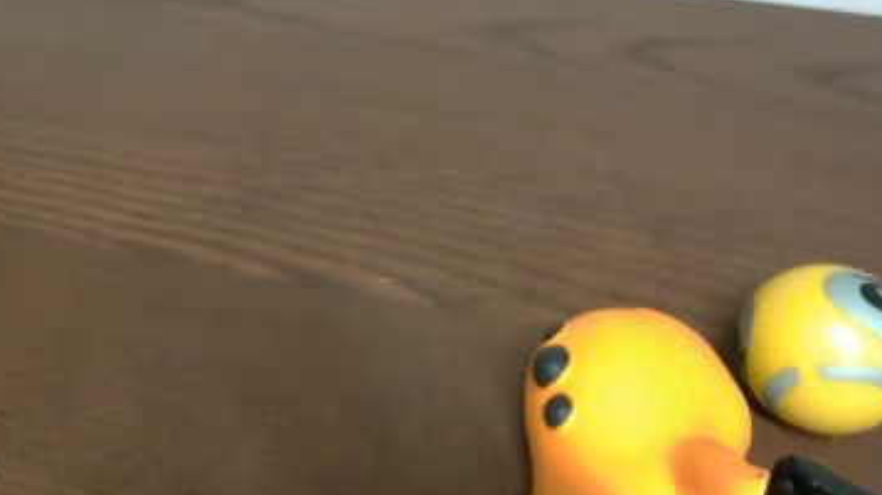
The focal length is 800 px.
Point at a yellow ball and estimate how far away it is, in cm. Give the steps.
Pixel: (833, 346)
Edge pixels: (833, 264), (833, 434)
Size in the image = 434 - 264 = 170 px
Physical size ~ 5.7 cm
Distance = focal length * physical size / size in the image = 800 * 5.7 / 170 = 26.8 cm
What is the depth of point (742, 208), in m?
0.384
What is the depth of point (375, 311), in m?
0.325
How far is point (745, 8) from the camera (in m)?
0.554
